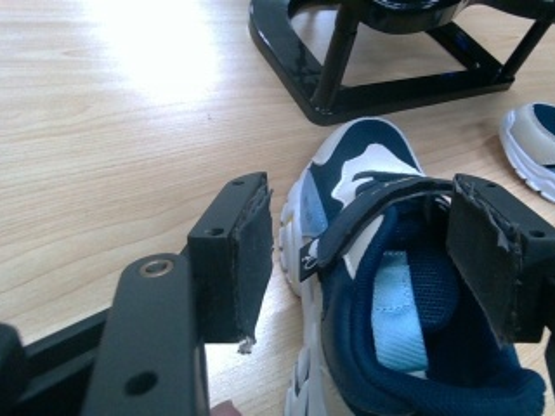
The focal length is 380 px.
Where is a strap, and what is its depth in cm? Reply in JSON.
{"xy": [326, 247], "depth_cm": 15.0}
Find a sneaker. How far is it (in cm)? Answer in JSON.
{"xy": [404, 356], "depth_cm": 15.2}
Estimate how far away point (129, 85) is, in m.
0.27
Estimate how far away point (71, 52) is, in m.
0.28
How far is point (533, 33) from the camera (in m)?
0.38
